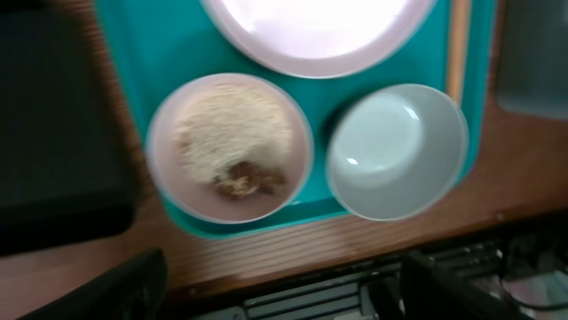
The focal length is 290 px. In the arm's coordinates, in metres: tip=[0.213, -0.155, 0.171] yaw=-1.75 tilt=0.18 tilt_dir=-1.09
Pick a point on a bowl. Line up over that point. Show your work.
Bowl: at (192, 196)
Going straight down, the gripper lands at: (257, 135)
Offset right in the picture ≈ -0.057 m
Offset up in the picture ≈ -0.047 m
Picture right, in the arm's axes = (cos(yaw), sin(yaw)) = (cos(-1.75), sin(-1.75)) = (-0.178, -0.984)
Picture up, in the arm's axes = (-sin(yaw), cos(yaw)) = (0.984, -0.178)
Move = offset right · picture right + offset up · picture up = -0.057 · (-0.178, -0.984) + (-0.047) · (0.984, -0.178) = (-0.036, 0.064) m
Goal = tip + move = (0.213, -0.155) + (-0.036, 0.064) = (0.177, -0.091) m
Distance to move = √((-0.036)² + 0.064²) = 0.073 m
Already lined up (within 0.02 m)? 0.073 ≥ 0.02, so no
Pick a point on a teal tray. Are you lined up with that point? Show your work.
Teal tray: at (170, 49)
Going straight down, the gripper lands at: (257, 135)
Offset right in the picture ≈ -0.066 m
Offset up in the picture ≈ 0.069 m
Picture right, in the arm's axes = (cos(yaw), sin(yaw)) = (cos(-1.75), sin(-1.75)) = (-0.178, -0.984)
Picture up, in the arm's axes = (-sin(yaw), cos(yaw)) = (0.984, -0.178)
Move = offset right · picture right + offset up · picture up = -0.066 · (-0.178, -0.984) + 0.069 · (0.984, -0.178) = (0.080, 0.053) m
Goal = tip + move = (0.213, -0.155) + (0.080, 0.053) = (0.293, -0.102) m
Distance to move = √(0.080² + 0.053²) = 0.096 m
Lined up (within 0.02 m)? 0.096 ≥ 0.02, so no
